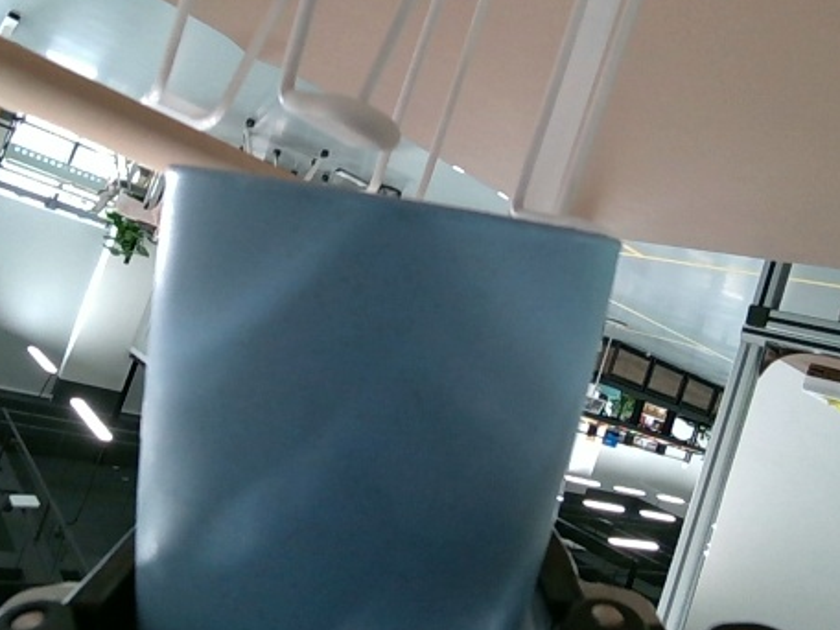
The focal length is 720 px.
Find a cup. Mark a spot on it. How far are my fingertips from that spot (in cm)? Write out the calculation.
Where the fingertips would meet: at (347, 530), depth ≈ 16.4 cm
Cup: at (358, 446), depth ≈ 9.4 cm
Ahead = object depth - fingertip depth = 9.4 - 16.4 = -7.0 cm
Right of the fingertips ≈ 0.6 cm
Down from the fingertips ≈ -3.8 cm
Straight-line distance = √(ahead² + right² + down²) = √((-7.0)² + 0.6² + (-3.8)²) = 8.0 cm
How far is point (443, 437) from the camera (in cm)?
9.5
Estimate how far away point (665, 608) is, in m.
1.30
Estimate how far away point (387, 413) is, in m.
0.09
